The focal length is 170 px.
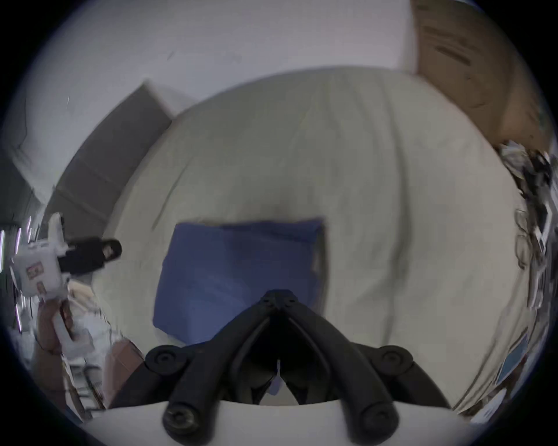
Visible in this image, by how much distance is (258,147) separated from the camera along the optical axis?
1.028 ft

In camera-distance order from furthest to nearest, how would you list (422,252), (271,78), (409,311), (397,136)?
(271,78)
(397,136)
(422,252)
(409,311)

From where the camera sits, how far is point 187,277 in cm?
21.8

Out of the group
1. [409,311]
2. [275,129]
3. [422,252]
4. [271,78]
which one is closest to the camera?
[409,311]

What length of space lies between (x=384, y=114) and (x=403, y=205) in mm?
240

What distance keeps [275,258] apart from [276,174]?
142 millimetres

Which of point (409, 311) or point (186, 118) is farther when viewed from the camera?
point (186, 118)

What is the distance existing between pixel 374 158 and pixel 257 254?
23.2cm

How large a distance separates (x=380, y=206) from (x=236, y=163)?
0.269 meters

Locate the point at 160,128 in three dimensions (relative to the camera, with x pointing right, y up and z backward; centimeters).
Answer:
(-72.2, 57.5, -72.4)

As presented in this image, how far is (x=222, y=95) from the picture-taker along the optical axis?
62.3cm

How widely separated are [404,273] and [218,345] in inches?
7.65

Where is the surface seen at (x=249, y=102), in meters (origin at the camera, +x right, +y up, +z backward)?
(-0.101, 0.411, -0.456)

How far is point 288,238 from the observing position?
0.675 feet

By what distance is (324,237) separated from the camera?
0.196 meters

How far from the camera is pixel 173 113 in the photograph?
79.9 cm

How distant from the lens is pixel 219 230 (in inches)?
9.52

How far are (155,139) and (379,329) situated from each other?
117.5 cm

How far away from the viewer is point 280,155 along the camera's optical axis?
283 millimetres

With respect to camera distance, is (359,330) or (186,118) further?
(186,118)

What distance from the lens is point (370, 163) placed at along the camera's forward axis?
22.2 cm

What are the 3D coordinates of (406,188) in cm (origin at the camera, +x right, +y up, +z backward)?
(18.3, 5.1, -18.9)

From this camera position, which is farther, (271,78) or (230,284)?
(271,78)
